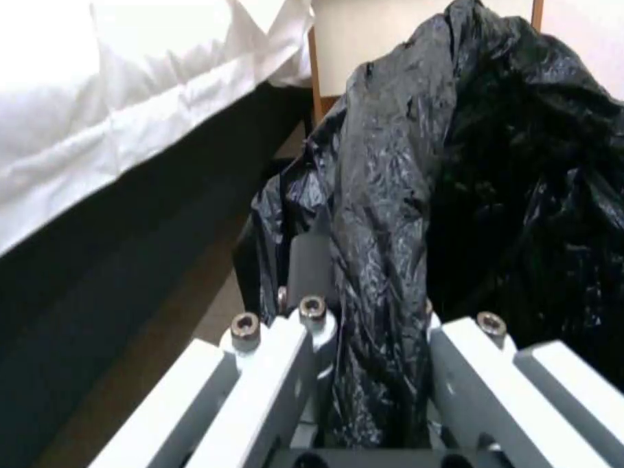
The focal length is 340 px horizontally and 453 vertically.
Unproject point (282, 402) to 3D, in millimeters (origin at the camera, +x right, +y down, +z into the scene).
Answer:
(-6, 27, 73)

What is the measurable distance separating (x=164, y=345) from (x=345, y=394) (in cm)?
64.7

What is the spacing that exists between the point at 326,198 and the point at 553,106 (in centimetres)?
10.2

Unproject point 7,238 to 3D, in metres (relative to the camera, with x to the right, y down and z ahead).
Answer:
(-0.201, 0.002, 0.219)

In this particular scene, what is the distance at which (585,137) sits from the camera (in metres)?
0.14

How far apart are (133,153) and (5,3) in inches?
4.82

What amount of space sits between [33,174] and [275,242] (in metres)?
0.20

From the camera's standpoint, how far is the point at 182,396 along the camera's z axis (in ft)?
0.23

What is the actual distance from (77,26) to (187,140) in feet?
0.68

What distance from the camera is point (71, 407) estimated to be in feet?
1.05

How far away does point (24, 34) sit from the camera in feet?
0.69

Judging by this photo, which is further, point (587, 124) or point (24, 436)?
point (24, 436)

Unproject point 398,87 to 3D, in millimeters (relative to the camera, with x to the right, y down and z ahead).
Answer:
(28, -36, 109)

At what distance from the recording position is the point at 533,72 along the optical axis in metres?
0.14

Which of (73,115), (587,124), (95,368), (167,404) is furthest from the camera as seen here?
(95,368)

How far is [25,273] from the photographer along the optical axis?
0.873 feet

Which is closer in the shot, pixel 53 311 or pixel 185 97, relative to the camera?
pixel 53 311

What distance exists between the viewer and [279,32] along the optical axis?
0.55 metres

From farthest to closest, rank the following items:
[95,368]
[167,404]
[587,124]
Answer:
[95,368] > [587,124] > [167,404]

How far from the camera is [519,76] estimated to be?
0.452 feet

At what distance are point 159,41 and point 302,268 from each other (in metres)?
0.30

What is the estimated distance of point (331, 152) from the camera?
0.13m

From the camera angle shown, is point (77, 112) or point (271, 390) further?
point (77, 112)
